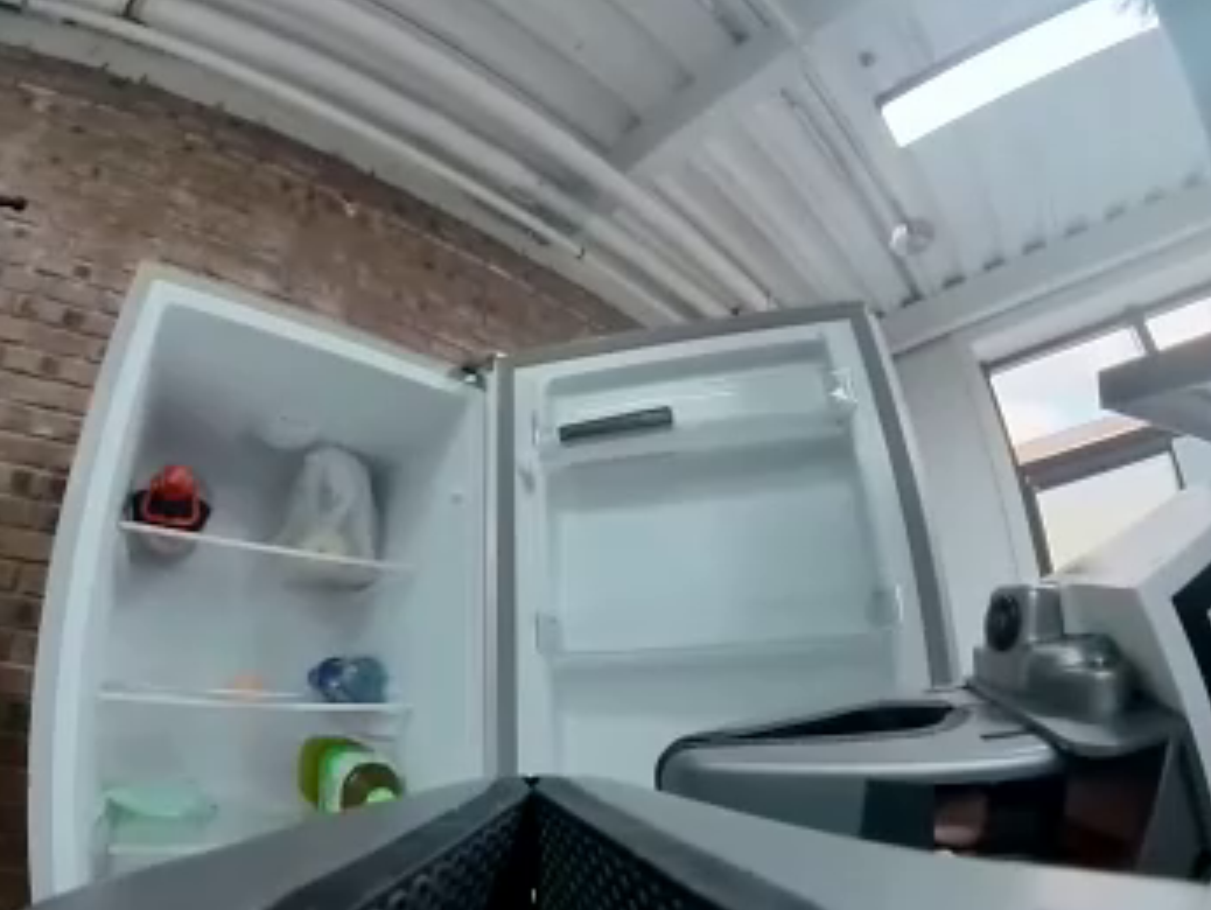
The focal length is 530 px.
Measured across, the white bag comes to 14.6 cm.
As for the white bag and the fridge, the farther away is the white bag.
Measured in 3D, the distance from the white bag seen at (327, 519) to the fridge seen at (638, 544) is 51.1 cm.
